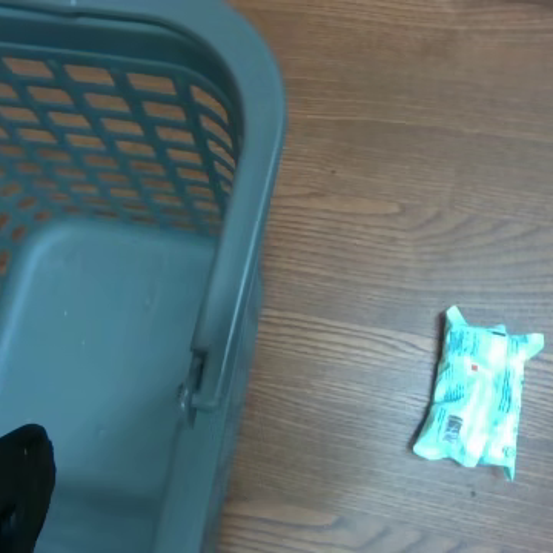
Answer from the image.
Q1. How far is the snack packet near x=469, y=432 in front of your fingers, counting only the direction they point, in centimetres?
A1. 23.5

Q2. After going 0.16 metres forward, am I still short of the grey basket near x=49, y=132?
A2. yes

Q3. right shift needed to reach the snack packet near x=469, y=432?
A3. yes

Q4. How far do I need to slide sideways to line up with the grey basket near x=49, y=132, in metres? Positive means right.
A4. -0.170

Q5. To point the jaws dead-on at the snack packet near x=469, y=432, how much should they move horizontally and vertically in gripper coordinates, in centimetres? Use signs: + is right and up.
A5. 12.8, -21.6

